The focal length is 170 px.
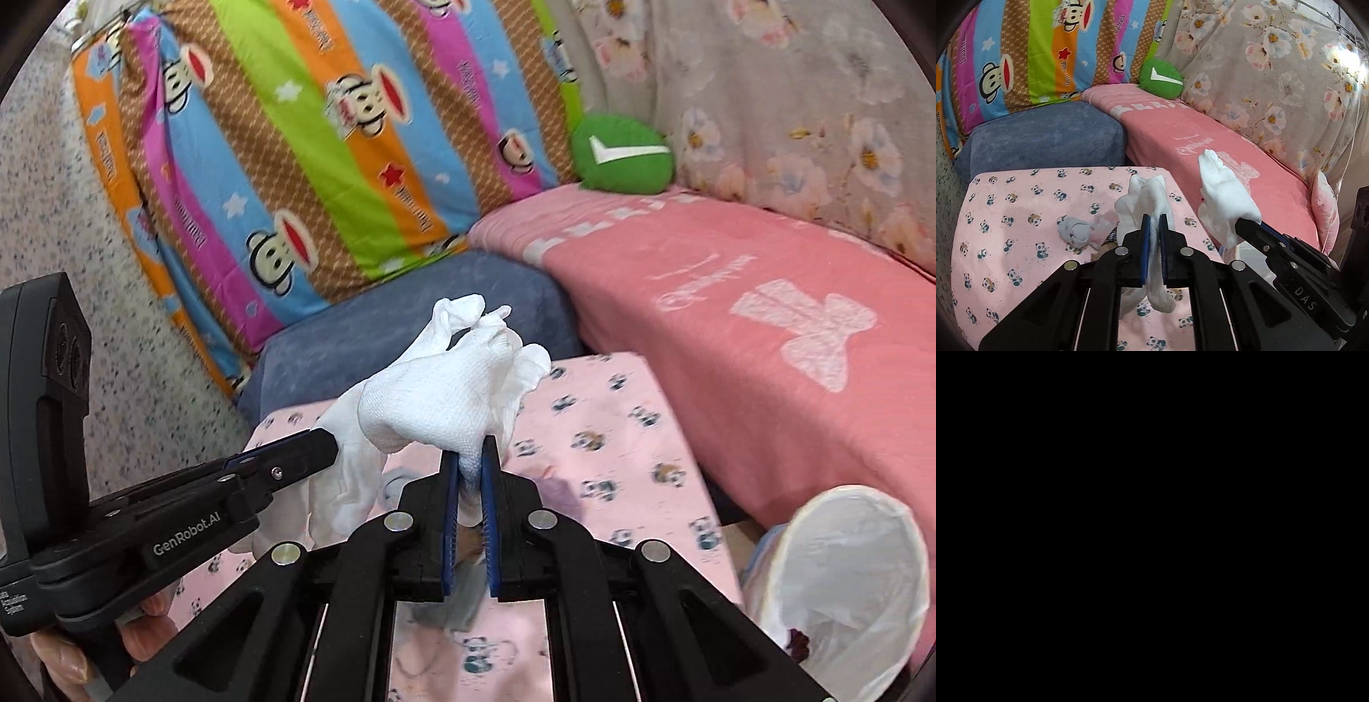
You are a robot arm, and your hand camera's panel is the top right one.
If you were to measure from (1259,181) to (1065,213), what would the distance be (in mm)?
717

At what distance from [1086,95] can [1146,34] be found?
58.9cm

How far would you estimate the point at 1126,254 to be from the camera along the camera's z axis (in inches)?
2.97

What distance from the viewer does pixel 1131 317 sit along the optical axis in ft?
0.695

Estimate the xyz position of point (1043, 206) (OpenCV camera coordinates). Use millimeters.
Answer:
(-260, 69, 316)

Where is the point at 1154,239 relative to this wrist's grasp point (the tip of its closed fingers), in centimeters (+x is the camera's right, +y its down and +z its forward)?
(-0.1, 0.9, -2.1)

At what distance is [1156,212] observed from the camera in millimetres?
121

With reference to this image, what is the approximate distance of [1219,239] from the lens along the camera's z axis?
138mm

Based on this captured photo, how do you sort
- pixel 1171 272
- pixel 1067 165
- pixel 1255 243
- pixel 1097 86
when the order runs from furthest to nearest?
pixel 1097 86
pixel 1067 165
pixel 1255 243
pixel 1171 272

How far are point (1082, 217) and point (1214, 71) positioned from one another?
114.2 centimetres

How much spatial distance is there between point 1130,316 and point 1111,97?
0.940m

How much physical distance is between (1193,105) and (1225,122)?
0.937 feet

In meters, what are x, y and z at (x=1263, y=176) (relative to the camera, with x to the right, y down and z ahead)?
(0.501, -0.001, 0.668)

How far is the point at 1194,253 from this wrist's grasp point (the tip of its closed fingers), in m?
0.059

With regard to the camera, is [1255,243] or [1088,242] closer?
[1255,243]

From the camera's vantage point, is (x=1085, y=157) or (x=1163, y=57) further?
(x=1163, y=57)

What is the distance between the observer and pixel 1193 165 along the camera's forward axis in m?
0.566

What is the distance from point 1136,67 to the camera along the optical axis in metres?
0.997

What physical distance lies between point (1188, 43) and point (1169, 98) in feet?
1.553

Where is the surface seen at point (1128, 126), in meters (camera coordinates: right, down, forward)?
(-0.126, -0.230, 0.717)

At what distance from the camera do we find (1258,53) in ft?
2.172

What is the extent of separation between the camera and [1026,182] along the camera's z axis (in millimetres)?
344

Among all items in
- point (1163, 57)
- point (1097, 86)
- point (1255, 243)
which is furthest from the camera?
point (1163, 57)

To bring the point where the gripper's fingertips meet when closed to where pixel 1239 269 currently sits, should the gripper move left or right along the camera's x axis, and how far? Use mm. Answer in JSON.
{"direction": "right", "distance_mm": 37}

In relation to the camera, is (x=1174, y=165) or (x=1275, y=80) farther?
(x=1275, y=80)

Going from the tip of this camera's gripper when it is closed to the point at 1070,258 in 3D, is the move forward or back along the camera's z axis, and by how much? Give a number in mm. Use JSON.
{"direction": "forward", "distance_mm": 131}

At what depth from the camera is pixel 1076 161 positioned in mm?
608
